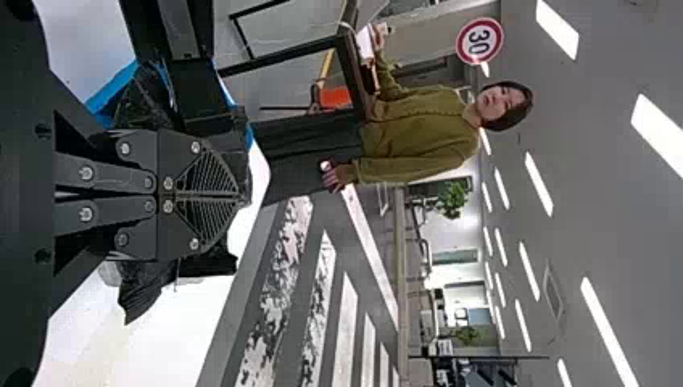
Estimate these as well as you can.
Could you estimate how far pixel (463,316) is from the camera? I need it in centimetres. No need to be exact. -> Estimated at 860 centimetres.
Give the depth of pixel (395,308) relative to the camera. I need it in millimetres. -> 6629 millimetres from the camera.
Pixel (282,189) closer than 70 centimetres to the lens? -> No
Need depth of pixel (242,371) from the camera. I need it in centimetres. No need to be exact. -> Its depth is about 191 centimetres.
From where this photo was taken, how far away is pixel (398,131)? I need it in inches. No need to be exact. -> 61 inches from the camera.
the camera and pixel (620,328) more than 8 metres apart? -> No
